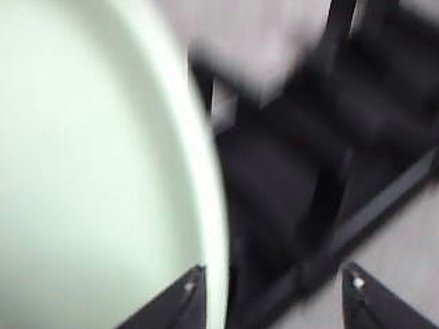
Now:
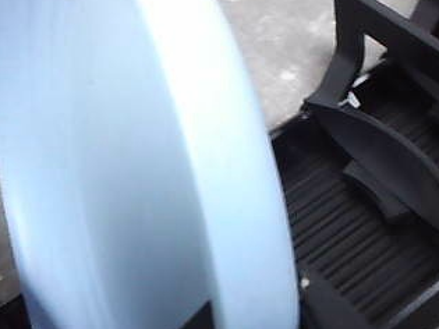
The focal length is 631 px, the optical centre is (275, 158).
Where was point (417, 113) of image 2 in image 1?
[380, 70]
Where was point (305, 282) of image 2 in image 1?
on the gripper
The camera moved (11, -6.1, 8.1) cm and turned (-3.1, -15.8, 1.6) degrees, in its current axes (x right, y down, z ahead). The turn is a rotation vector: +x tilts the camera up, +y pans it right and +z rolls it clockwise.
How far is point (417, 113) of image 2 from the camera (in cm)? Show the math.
Same point in image 1: (380, 70)
Lens distortion: small
Corrected for the turn = (380, 70) rotated by (3.1, 15.8, -1.6) degrees = (571, 19)
Disparity in x = 571 - 417 = 154 px
Pixels from centre = 571 - 275 = 296 px
Depth = (focal length * move right - pixels from centre * move ahead) / disparity = (631 * 11 - 296 * 8.1) / 154 = (6941 - 2397.6) / 154 = 4543.4 / 154 = 29.5 cm
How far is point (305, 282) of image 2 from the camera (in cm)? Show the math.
Same point in image 1: it moves with the camera, so can't triangulate
Estimated depth ≈ 12.0 cm
